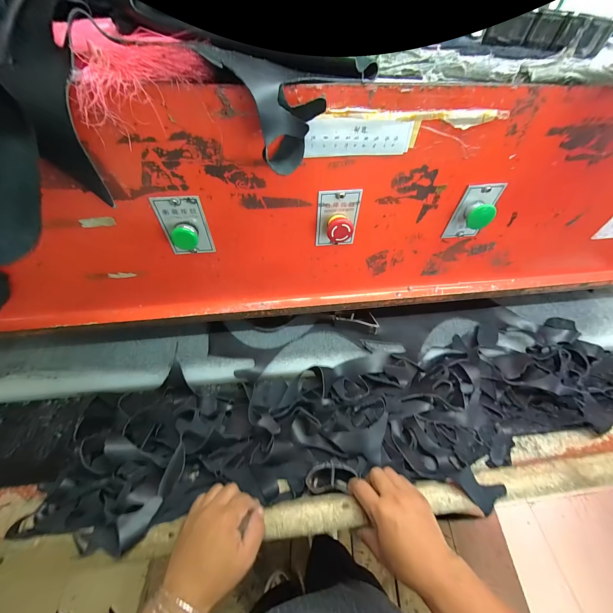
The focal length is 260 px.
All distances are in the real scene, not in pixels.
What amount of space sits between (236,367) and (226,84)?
0.409 metres

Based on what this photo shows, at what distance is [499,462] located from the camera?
423 mm

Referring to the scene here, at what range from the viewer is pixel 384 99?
274mm

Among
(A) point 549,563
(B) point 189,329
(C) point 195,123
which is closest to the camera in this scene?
(C) point 195,123

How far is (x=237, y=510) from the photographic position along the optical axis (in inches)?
12.63

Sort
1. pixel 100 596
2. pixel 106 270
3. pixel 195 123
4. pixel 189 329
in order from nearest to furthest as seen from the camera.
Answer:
pixel 195 123 < pixel 106 270 < pixel 189 329 < pixel 100 596

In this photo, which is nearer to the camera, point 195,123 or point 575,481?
point 195,123

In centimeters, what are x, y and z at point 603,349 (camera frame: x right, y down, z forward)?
(61.7, 9.0, 54.5)

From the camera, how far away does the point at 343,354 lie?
51.6 centimetres

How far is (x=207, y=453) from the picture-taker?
400mm

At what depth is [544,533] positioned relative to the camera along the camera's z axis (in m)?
1.142

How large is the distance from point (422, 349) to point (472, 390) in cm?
10.7

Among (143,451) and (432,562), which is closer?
(432,562)

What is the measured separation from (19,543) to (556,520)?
5.917ft

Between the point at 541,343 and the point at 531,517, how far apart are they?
1215mm

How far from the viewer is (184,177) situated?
31.1 cm

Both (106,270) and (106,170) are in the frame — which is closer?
(106,170)

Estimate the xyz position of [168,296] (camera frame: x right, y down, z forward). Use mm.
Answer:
(-250, -19, 475)

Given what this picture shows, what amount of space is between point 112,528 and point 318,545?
870mm

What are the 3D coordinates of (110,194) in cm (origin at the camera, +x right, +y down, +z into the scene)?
(-22.7, -13.0, 30.5)

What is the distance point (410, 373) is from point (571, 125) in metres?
0.405

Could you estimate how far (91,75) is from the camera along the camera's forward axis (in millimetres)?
228

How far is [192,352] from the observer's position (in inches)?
20.10
